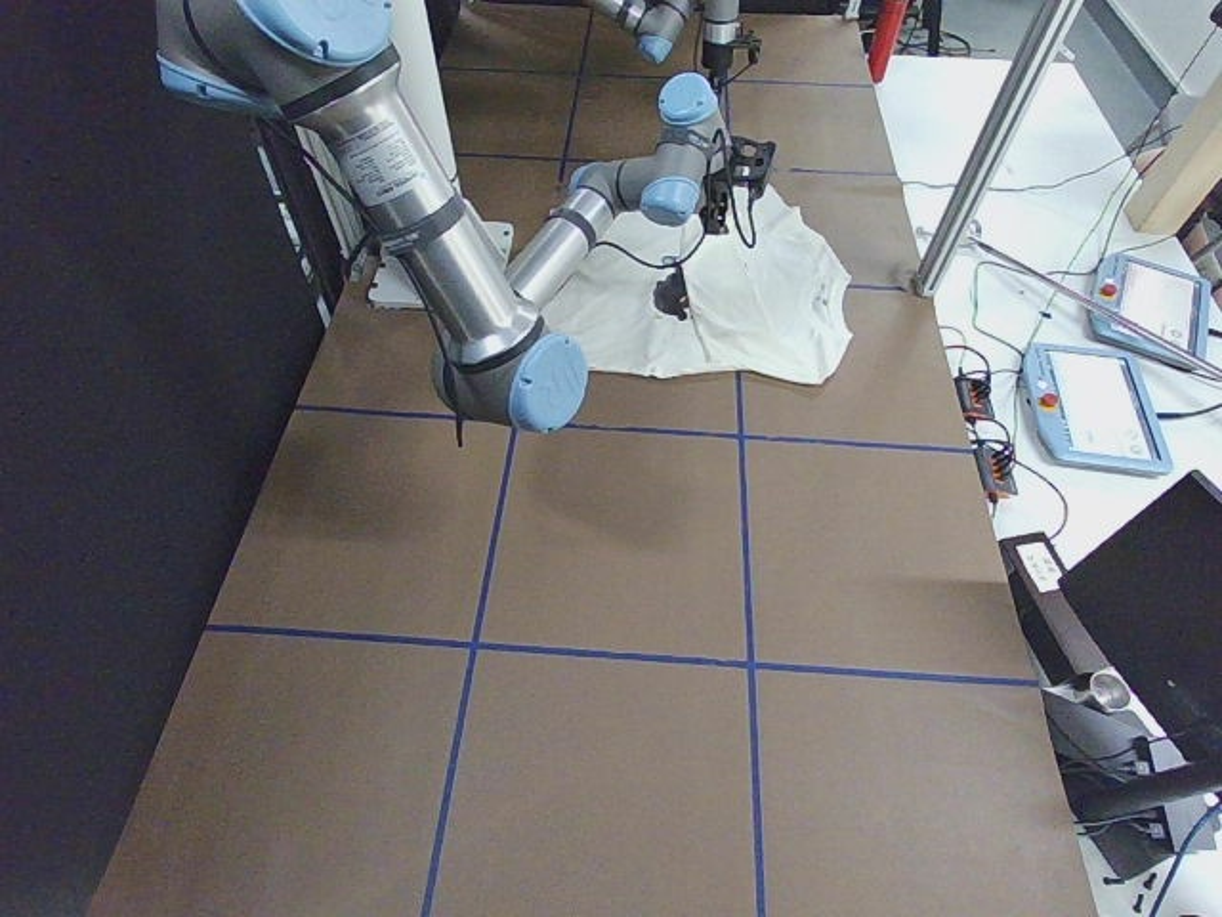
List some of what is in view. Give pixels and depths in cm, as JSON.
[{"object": "silver metal cup", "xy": [1104, 690], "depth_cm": 106.6}, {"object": "red cylinder", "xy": [881, 50], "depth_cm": 203.4}, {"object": "aluminium frame post", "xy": [1039, 60], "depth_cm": 104.3}, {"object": "wooden beam", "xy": [1186, 169], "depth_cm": 158.4}, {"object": "black monitor", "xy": [1148, 597], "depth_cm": 87.5}]
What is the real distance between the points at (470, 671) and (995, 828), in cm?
71.2
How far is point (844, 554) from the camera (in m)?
1.109
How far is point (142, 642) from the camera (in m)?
0.962
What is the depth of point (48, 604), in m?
0.790
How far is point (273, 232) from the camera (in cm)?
122.2
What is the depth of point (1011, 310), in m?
1.566
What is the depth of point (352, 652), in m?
1.014
